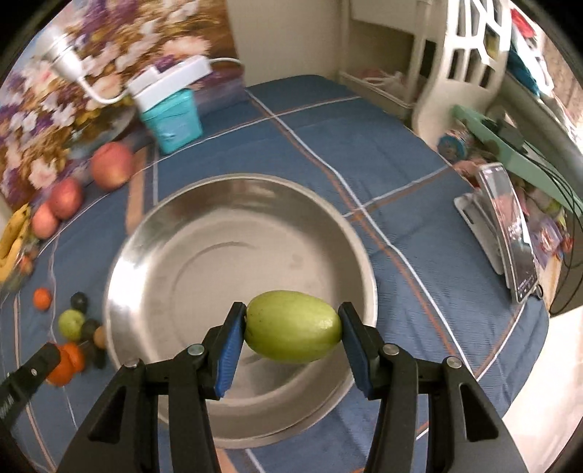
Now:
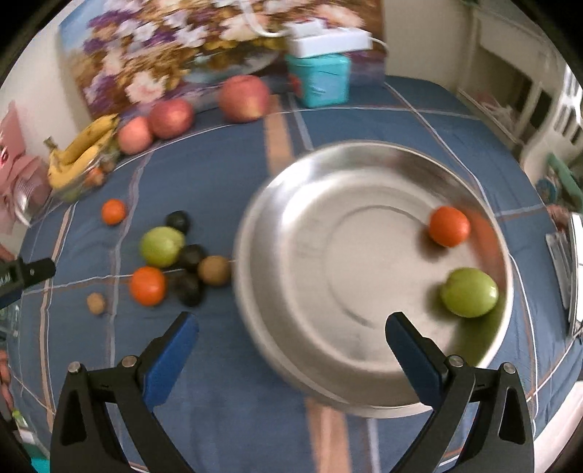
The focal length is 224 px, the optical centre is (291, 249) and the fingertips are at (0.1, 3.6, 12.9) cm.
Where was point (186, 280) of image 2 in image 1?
[91, 349]
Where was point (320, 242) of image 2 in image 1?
[167, 296]
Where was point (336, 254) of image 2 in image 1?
[180, 304]
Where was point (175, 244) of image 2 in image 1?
[78, 323]
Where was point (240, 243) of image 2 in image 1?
[104, 317]
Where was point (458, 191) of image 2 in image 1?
[296, 201]
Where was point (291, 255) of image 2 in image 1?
[146, 316]
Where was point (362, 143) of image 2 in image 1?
[188, 188]
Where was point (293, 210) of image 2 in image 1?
[142, 274]
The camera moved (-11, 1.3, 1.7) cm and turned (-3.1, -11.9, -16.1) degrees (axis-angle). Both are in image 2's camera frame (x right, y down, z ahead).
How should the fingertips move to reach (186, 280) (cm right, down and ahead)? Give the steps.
Same point in image 1: (91, 349)
Lens distortion: too large to triangulate
Estimated depth: about 17.0 cm
Right of the camera: about -8.6 cm
Down from the camera: about 2.6 cm
Offset = (right, down, depth) - fingertips = (-8.6, 2.6, 17.0) - (0.1, 3.6, 12.9) = (-8.7, -1.0, 4.1) cm
Between the fingers? no
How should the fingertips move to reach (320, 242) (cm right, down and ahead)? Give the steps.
Same point in image 1: (167, 296)
Lens distortion: too large to triangulate
Estimated depth: about 19.3 cm
Right of the camera = (x - centre x) * depth / focal length = (320 - 291) * 19.3 / 224 = 2.5 cm
Down from the camera = (y - centre y) * depth / focal length = (242 - 249) * 19.3 / 224 = -0.6 cm
Offset = (right, down, depth) - fingertips = (2.5, -0.6, 19.3) - (0.1, 3.6, 12.9) = (2.4, -4.2, 6.4) cm
Between the fingers? no
